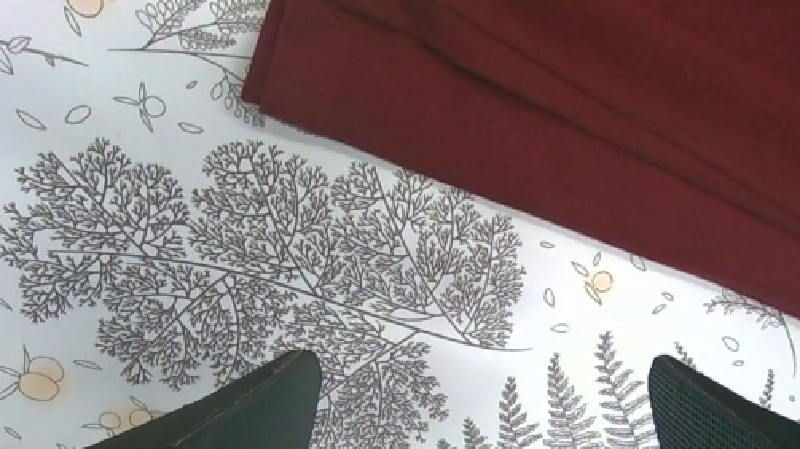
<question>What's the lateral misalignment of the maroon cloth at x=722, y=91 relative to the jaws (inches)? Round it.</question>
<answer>right: 3</answer>
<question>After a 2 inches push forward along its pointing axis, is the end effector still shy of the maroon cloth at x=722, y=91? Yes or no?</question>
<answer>yes</answer>
